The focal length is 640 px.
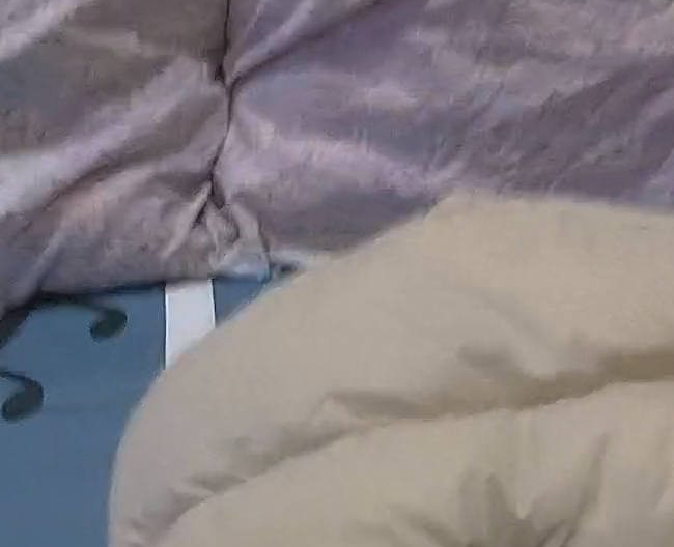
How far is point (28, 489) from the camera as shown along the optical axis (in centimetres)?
24.5

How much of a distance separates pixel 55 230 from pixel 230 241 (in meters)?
0.105

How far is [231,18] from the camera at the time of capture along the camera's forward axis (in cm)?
37.6

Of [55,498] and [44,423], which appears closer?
[55,498]

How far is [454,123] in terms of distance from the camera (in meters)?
0.355

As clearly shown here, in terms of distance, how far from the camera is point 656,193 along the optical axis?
377 mm

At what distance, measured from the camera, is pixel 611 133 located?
1.176ft

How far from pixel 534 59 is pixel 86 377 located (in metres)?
0.299

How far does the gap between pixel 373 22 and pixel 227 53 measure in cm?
9.8

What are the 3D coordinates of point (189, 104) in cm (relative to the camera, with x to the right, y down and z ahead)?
(-8.5, -10.3, 36.5)

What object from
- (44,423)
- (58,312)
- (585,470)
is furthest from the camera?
(58,312)

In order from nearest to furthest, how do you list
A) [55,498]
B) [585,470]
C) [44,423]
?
[585,470], [55,498], [44,423]

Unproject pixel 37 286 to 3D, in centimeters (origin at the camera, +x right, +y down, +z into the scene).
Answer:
(-17.5, 0.2, 34.7)

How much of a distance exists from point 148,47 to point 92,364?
0.184 metres

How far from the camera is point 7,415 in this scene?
28.2 centimetres

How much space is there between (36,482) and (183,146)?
210mm

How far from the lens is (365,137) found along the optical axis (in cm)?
36.5

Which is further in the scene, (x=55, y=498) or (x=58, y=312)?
(x=58, y=312)

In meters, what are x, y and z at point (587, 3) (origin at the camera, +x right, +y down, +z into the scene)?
(0.143, -0.163, 0.328)

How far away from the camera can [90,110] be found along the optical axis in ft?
1.112

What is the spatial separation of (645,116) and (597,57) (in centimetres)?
4.9

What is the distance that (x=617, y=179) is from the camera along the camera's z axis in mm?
373

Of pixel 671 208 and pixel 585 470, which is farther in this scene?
pixel 671 208
